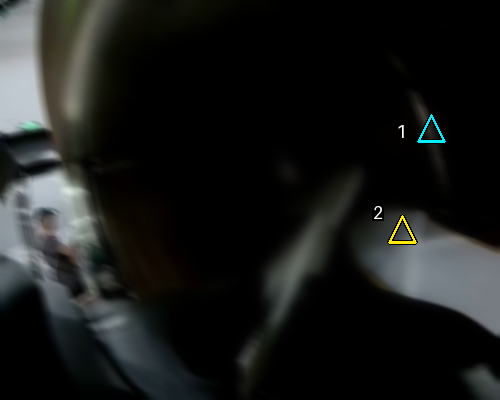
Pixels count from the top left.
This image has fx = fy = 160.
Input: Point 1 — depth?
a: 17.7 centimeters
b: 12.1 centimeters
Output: a
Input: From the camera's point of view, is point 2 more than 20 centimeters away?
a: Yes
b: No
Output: b
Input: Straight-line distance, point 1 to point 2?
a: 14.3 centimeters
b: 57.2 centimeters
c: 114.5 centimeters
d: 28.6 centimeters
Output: d
